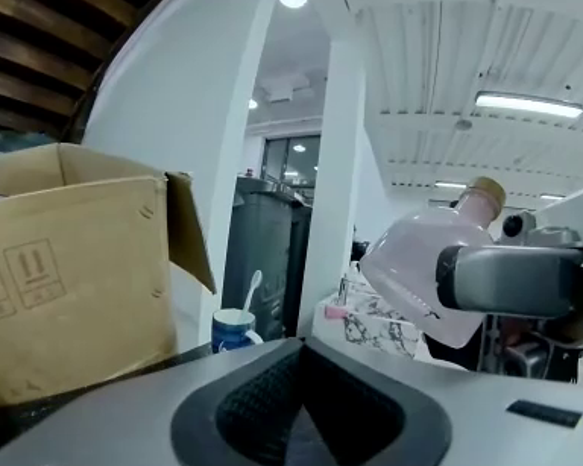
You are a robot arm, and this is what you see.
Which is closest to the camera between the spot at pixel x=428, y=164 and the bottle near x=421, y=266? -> the bottle near x=421, y=266
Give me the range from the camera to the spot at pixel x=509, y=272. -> 6 cm
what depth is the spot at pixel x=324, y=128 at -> 146 cm
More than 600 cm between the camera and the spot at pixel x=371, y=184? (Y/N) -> N
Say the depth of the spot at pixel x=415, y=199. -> 405 cm
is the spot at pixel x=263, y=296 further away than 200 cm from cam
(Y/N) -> N
